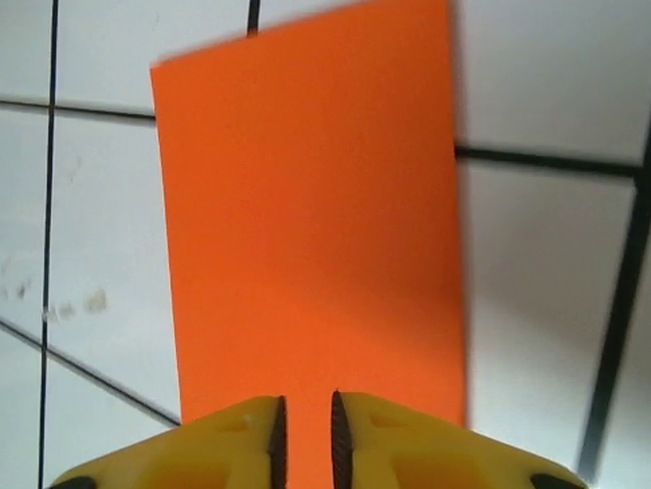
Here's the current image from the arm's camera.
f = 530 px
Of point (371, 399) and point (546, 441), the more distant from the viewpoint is point (546, 441).
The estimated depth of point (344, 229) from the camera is 14 cm.
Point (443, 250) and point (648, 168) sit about 4 cm from each other.
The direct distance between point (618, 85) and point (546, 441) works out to 7 cm.
